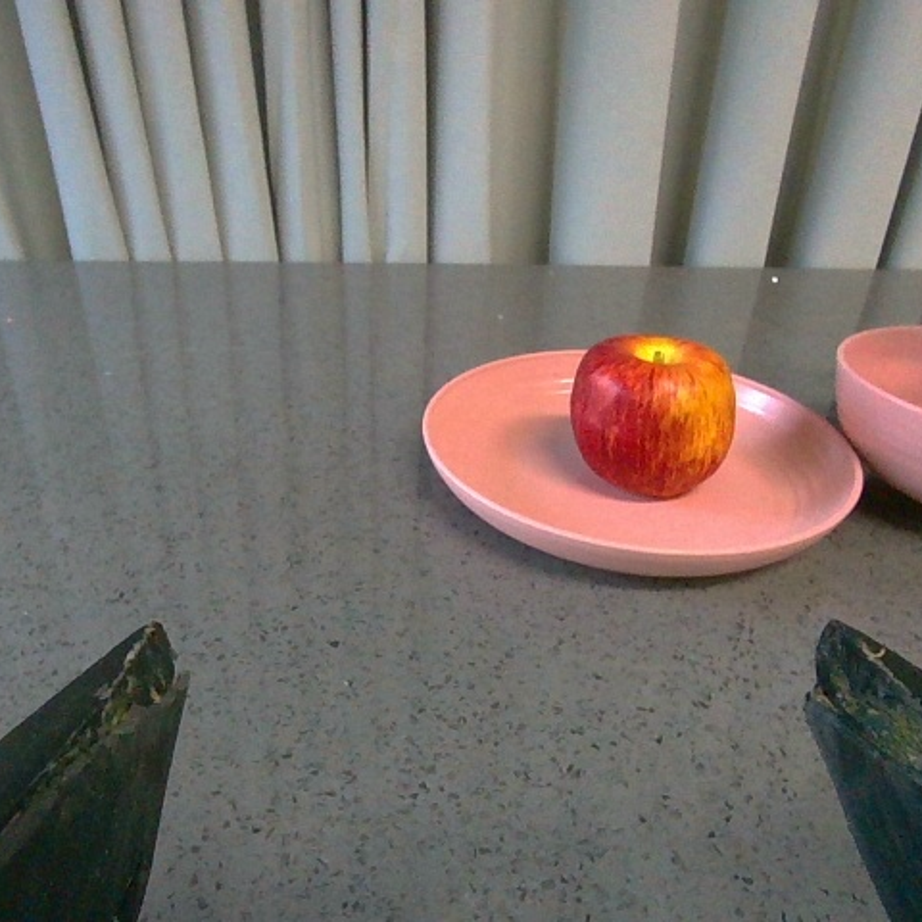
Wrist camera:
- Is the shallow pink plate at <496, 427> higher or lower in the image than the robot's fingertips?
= higher
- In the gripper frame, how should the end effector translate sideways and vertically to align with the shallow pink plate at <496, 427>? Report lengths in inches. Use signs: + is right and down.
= (1.4, 4.3)
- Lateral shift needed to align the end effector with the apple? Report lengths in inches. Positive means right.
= 3.5
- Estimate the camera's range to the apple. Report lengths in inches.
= 12.2
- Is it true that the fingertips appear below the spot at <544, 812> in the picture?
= no
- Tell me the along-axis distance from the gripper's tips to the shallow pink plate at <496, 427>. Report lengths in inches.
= 10.9
